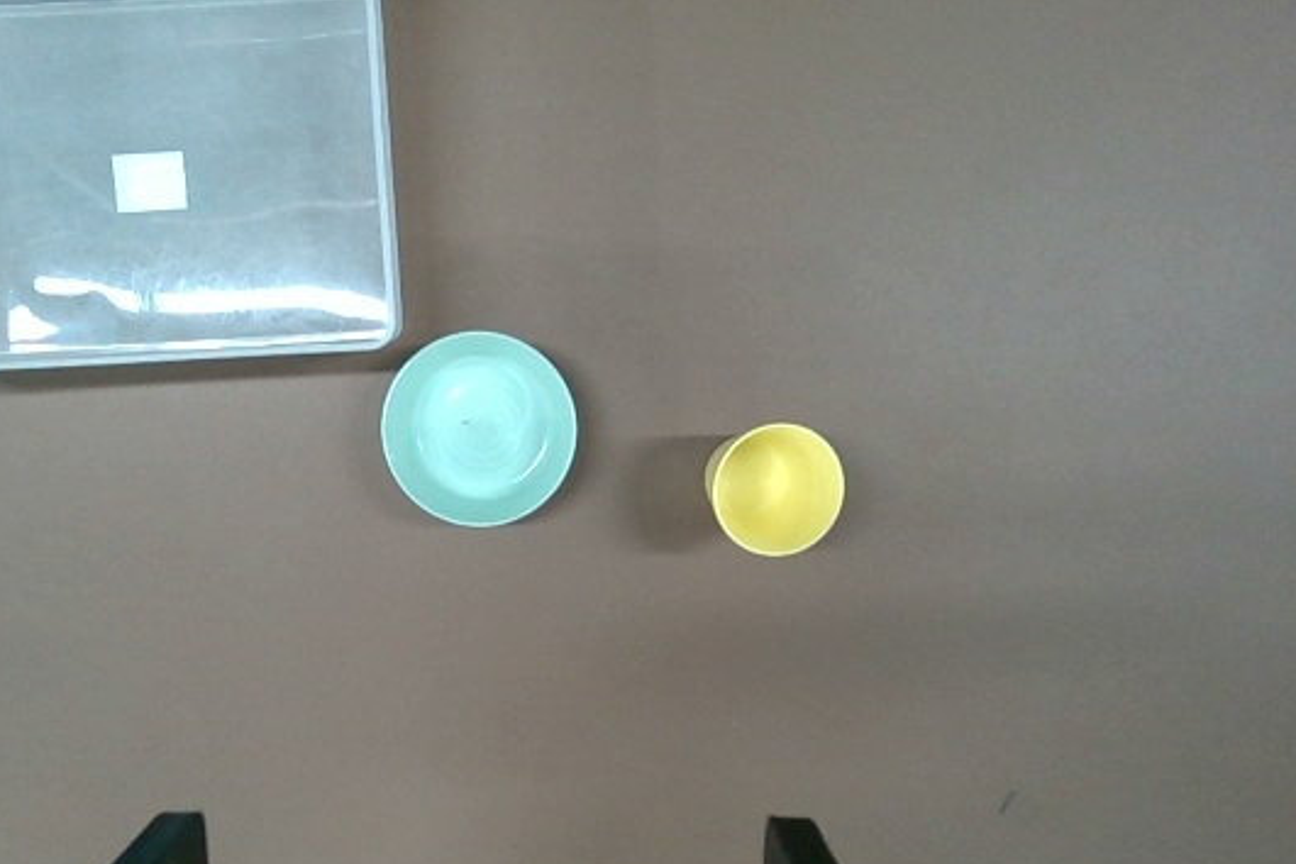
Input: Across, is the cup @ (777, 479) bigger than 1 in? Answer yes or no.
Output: Yes
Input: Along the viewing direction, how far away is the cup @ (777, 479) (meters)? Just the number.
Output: 0.585
